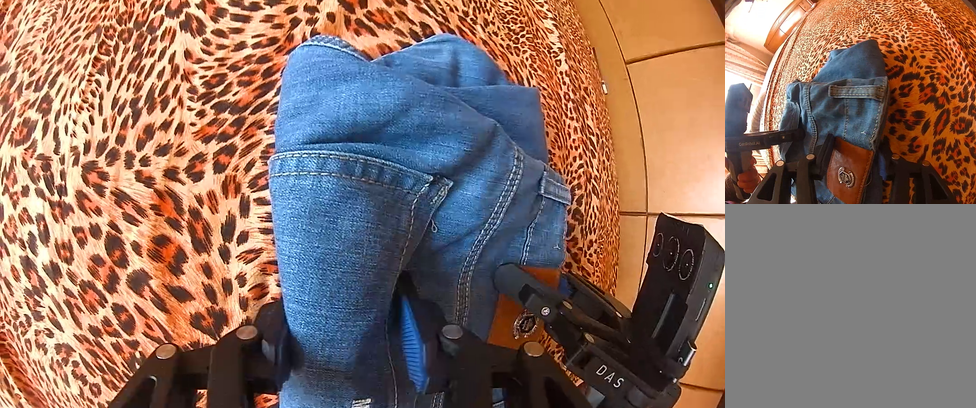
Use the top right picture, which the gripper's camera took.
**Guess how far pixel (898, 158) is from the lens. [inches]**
2.7 in

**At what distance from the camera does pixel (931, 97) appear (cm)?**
9.9 cm

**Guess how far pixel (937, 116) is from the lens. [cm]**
8.9 cm

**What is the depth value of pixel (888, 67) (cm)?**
14.1 cm

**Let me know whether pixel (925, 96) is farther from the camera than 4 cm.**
Yes

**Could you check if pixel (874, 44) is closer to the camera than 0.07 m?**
No

